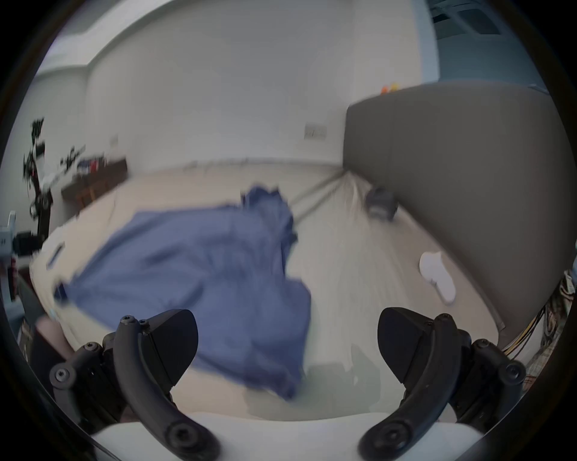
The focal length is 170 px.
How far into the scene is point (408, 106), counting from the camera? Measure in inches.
The camera is 16.1 in from point (408, 106).
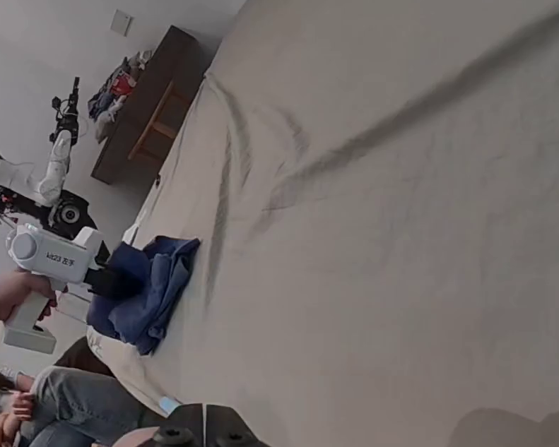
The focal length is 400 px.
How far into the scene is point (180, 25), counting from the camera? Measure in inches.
The camera is 71.3 in from point (180, 25).
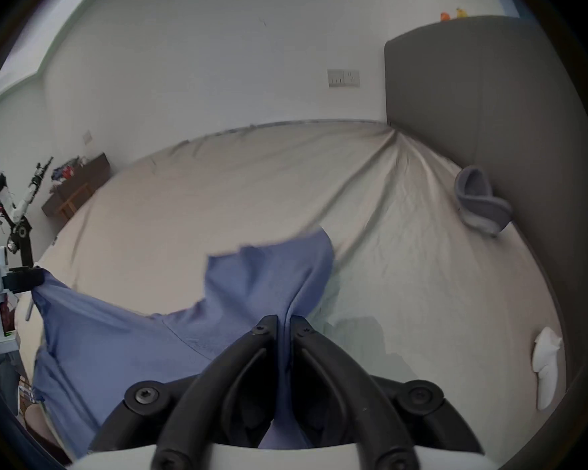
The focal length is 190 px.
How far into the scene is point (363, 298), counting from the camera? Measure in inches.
The camera is 8.1 in from point (363, 298).
